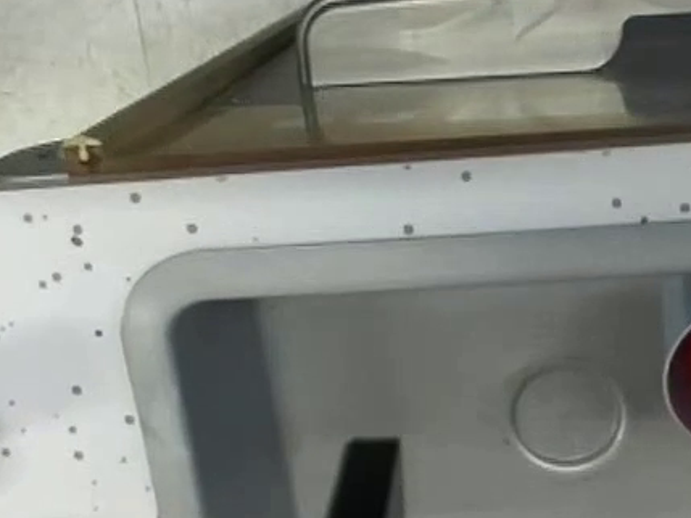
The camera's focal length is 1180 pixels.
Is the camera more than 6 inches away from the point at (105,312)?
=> Yes
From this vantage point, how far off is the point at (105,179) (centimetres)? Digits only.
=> 35.1
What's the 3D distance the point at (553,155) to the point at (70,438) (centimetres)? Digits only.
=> 17.3
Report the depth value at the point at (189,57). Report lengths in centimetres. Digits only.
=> 91.7
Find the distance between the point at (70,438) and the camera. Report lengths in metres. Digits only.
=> 0.378
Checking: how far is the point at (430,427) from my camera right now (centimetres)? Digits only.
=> 42.2
